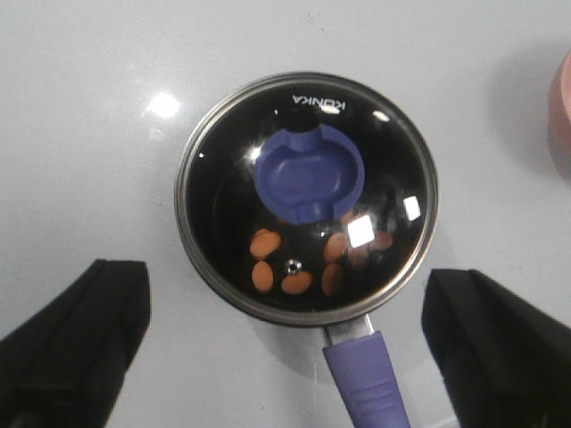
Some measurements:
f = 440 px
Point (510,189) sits 37.1 cm from the camera.
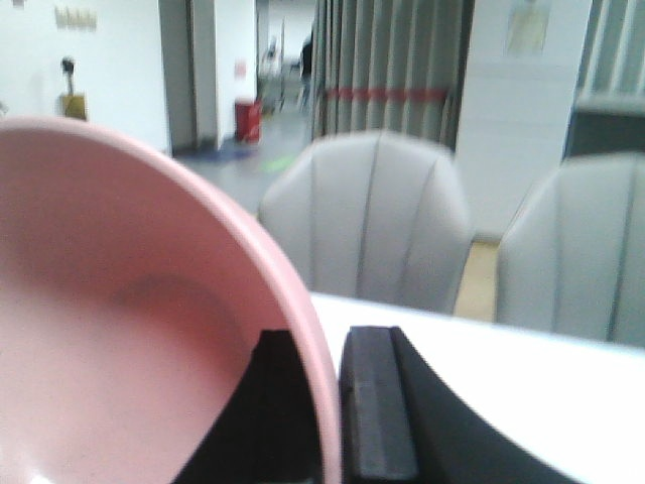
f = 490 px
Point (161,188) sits 12.0 cm from the camera.
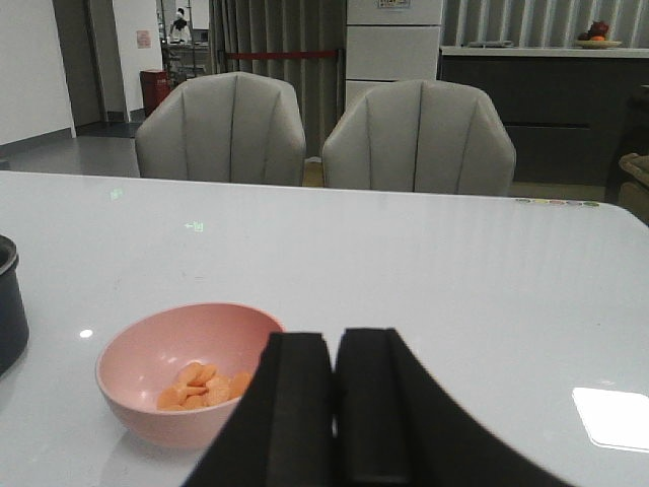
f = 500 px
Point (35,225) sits 75.1 cm from the camera.
